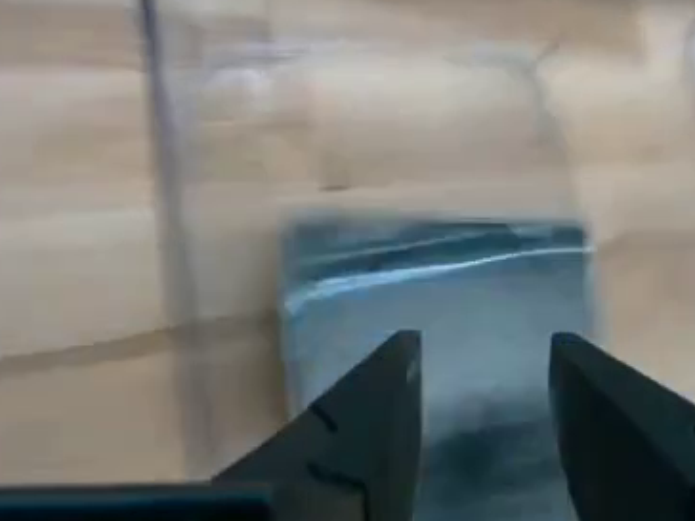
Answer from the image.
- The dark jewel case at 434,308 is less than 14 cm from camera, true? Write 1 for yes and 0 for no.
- 0
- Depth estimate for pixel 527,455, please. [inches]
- Close to 8.5 in.
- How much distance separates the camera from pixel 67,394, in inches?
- Around 7.2 in.
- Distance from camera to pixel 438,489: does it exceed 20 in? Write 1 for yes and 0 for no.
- 0
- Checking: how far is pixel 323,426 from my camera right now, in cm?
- Approximately 7.2 cm.
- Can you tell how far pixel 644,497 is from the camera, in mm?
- 66 mm.
